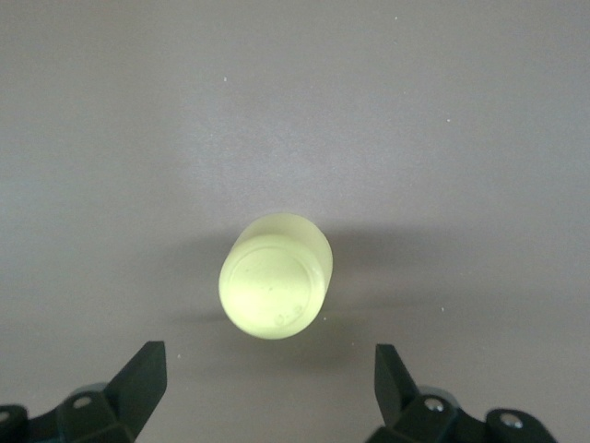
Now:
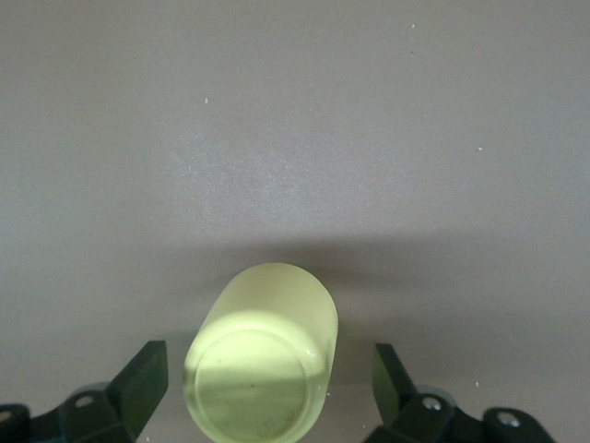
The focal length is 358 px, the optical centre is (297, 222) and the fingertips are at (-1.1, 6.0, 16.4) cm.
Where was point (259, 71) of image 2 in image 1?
[268, 54]
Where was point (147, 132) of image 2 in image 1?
[176, 105]
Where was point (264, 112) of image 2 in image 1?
[272, 89]
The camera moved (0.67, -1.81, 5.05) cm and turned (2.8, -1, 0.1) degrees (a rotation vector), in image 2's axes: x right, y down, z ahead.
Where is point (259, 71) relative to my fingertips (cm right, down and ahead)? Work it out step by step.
In image 1: (268, 54)
Lens distortion: small
Corrected for the turn = (268, 54) rotated by (-2.8, 1, -0.1) degrees = (275, 75)
Shift in x = 275 − 259 = 16 px
Pixels from centre = 275 − 297 = -22 px
Depth = (focal length × move right − pixels from centre × move ahead) ÷ shift = (358 × 0.67 − (-22) × 5.05) ÷ 16 = (239.86 − (-111.1)) ÷ 16 = 350.96 ÷ 16 = 21.9 cm
Right of the camera = (x − centre x) × depth ÷ focal length = (259 − 297) × 21.9 ÷ 358 = -2.3 cm
Down from the camera = (y − centre y) × depth ÷ focal length = (71 − 222) × 21.9 ÷ 358 = -9.2 cm
From the fingertips = (right, down, depth) − fingertips = (-2.3, -9.2, 21.9) − (-1.1, 6.0, 16.4) = (-1.2, -15.2, 5.5) cm
Would the fingertips close on that exact spot? no
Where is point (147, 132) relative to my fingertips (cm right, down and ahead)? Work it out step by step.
In image 1: (176, 105)
Lens distortion: small
Corrected for the turn = (176, 105) rotated by (-2.8, 1, -0.1) degrees = (184, 125)
Shift in x = 184 − 147 = 37 px
Pixels from centre = 184 − 297 = -113 px
Depth = (focal length × move right − pixels from centre × move ahead) ÷ shift = (358 × 0.67 − (-113) × 5.05) ÷ 37 = (239.86 − (-570.65)) ÷ 37 = 810.51 ÷ 37 = 21.9 cm
Right of the camera = (x − centre x) × depth ÷ focal length = (147 − 297) × 21.9 ÷ 358 = -9.2 cm
Down from the camera = (y − centre y) × depth ÷ focal length = (132 − 222) × 21.9 ÷ 358 = -5.5 cm
From the fingertips = (right, down, depth) − fingertips = (-9.2, -5.5, 21.9) − (-1.1, 6.0, 16.4) = (-8.1, -11.5, 5.5) cm
Would the fingertips close on that exact spot? no
